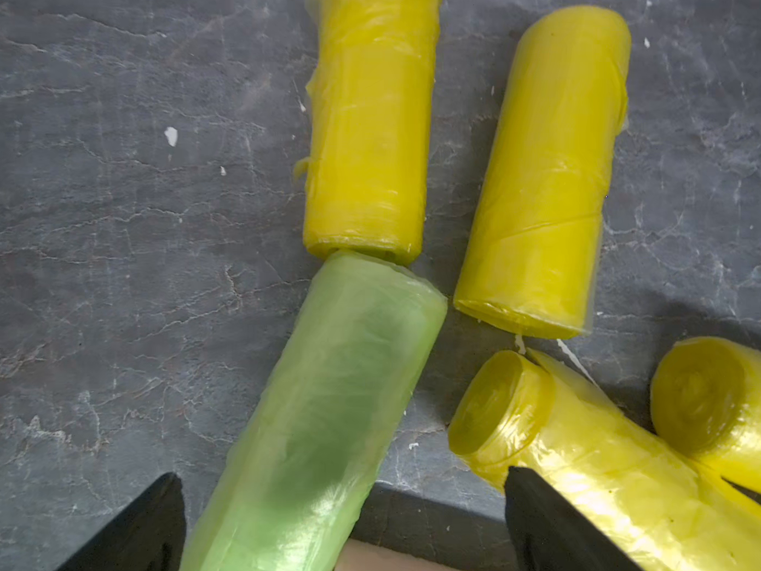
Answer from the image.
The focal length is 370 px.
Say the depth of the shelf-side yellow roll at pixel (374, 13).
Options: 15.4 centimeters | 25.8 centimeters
15.4 centimeters

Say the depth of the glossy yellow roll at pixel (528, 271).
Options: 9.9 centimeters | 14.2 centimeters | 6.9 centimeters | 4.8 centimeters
14.2 centimeters

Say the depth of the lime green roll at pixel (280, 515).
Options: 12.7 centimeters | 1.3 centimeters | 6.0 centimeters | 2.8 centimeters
12.7 centimeters

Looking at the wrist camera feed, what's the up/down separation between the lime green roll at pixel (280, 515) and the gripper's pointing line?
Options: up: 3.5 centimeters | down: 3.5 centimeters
down: 3.5 centimeters

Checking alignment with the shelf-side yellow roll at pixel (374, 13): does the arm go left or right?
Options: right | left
right

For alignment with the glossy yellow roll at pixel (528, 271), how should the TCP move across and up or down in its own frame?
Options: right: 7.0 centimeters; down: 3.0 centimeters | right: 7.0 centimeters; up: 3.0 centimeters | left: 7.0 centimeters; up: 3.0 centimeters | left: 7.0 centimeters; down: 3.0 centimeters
right: 7.0 centimeters; up: 3.0 centimeters

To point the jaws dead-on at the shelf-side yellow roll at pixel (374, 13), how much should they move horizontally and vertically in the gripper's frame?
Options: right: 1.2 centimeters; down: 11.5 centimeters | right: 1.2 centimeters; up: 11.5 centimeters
right: 1.2 centimeters; up: 11.5 centimeters

